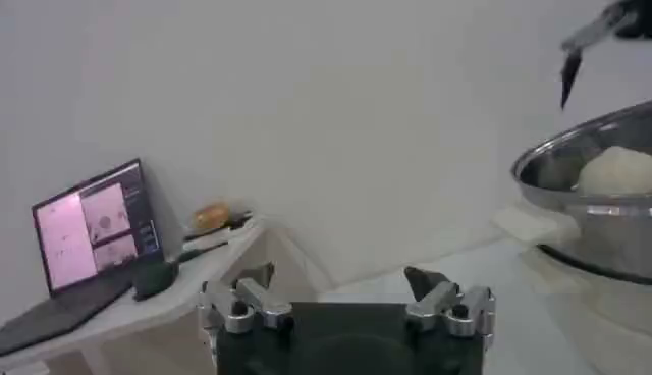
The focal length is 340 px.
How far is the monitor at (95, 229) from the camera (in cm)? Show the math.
Actual size ≈ 24.1 cm
Edge pixels: (81, 183), (108, 270)
Size in pixels = √((108 − 81)² + (270 − 183)²) = 91 px
Depth = focal length × actual size ÷ size in pixels = 340 × 24.1 ÷ 91 = 90.0 cm
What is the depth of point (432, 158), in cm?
68.2
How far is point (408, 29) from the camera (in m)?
0.632
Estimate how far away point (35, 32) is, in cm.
80.8
